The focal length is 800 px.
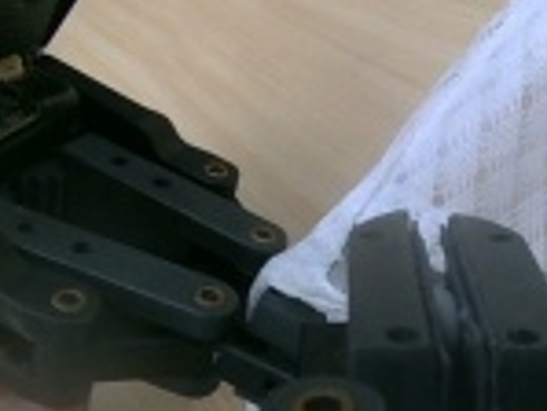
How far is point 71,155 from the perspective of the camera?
0.134 meters

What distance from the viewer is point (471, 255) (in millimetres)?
91

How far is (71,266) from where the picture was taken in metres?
0.106

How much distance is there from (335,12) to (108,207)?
0.512 ft

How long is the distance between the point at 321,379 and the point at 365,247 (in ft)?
0.087

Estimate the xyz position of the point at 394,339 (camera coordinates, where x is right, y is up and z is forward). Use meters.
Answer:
(0.012, -0.013, 0.078)

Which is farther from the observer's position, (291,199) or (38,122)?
(291,199)

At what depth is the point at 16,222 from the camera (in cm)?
11.2

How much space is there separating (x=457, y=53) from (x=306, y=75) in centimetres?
5.8

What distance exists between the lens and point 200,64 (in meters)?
0.310

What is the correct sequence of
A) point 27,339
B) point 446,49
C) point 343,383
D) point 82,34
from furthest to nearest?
point 82,34, point 446,49, point 27,339, point 343,383

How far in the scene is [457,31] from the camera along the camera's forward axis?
0.744 ft

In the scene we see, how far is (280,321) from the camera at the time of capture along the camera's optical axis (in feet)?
0.334

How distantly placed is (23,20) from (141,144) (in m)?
0.027

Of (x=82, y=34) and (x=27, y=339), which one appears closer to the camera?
(x=27, y=339)

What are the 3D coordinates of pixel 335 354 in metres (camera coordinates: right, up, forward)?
(0.007, -0.016, 0.086)

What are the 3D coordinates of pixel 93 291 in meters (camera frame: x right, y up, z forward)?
(-0.023, -0.011, 0.105)

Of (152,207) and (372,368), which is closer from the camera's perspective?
(372,368)

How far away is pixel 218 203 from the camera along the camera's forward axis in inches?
5.20

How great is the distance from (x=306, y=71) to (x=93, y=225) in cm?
14.6

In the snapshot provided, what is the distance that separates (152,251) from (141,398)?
0.478ft

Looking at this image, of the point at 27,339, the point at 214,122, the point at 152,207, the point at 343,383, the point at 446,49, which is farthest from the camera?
the point at 214,122

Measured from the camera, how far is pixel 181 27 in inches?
12.99
